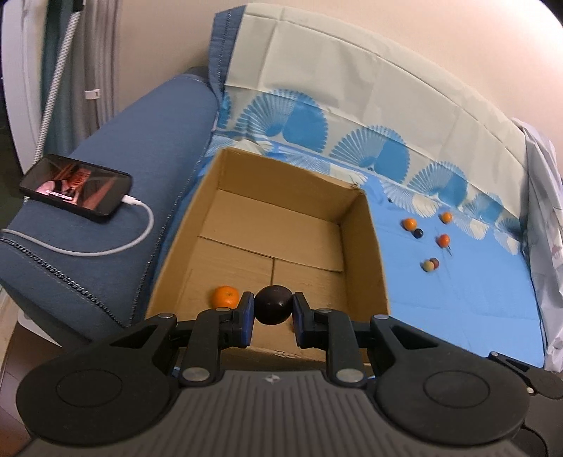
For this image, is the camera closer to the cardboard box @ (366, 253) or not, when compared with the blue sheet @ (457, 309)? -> yep
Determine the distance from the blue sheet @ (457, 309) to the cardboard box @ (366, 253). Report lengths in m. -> 0.343 meters
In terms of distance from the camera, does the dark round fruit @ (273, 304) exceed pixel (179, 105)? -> nope
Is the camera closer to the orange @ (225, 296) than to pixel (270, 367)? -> nope
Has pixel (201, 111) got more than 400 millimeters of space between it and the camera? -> yep
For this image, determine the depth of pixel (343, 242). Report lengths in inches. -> 19.8 inches
